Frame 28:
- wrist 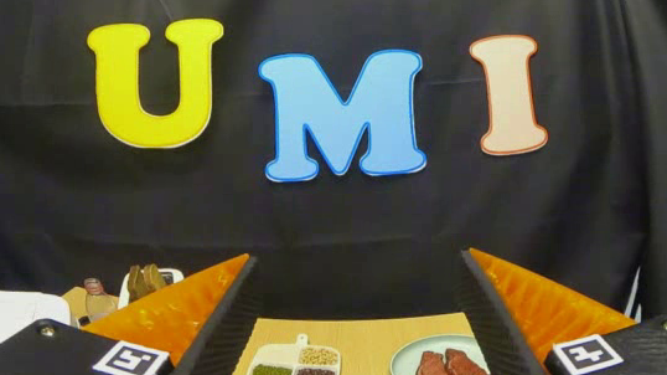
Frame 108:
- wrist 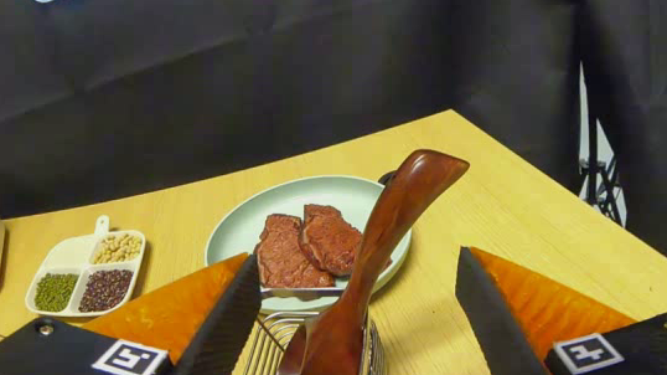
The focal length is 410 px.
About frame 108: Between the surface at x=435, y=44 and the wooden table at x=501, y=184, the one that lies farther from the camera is the surface at x=435, y=44.
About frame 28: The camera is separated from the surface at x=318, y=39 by 30.4 in.
